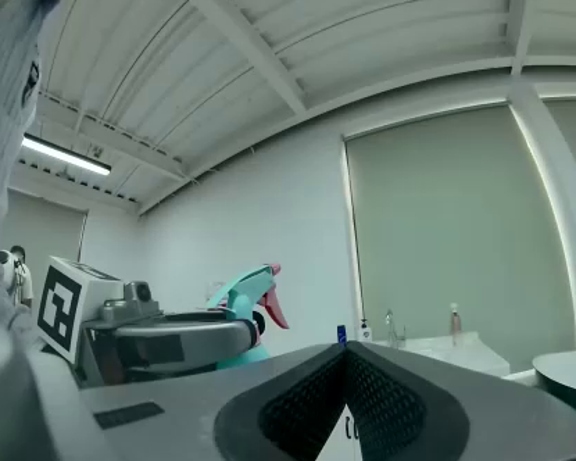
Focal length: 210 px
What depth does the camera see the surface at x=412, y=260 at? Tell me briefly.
Along the camera's viewing axis, the surface at x=412, y=260 is 129.3 cm out.

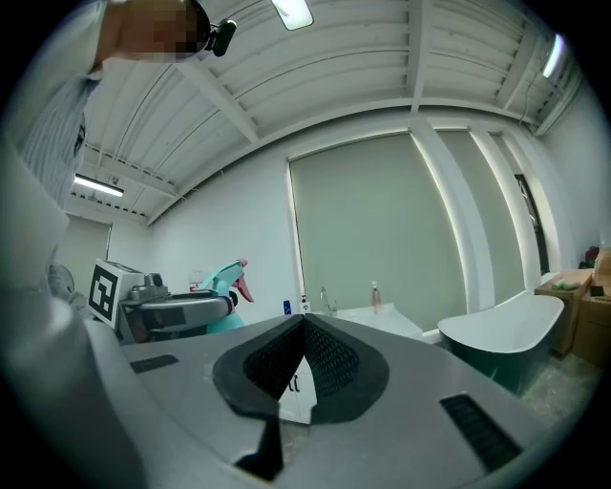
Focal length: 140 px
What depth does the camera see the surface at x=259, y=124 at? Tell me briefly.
Along the camera's viewing axis, the surface at x=259, y=124 is 142.2 cm out.

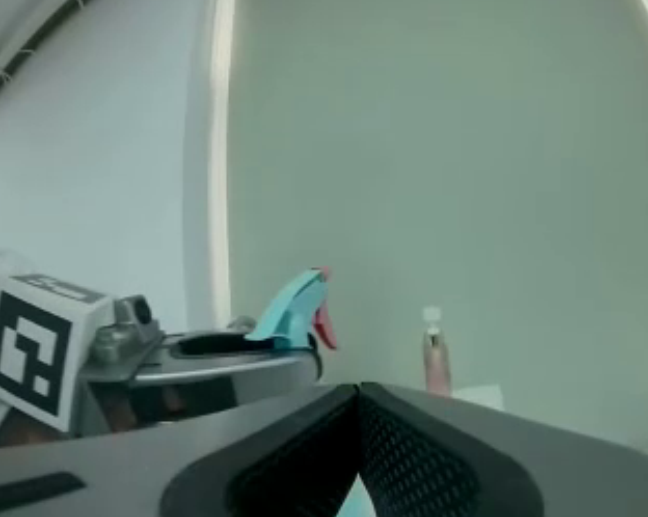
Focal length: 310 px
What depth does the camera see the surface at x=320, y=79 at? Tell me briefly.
Along the camera's viewing axis, the surface at x=320, y=79 is 92.1 cm out.

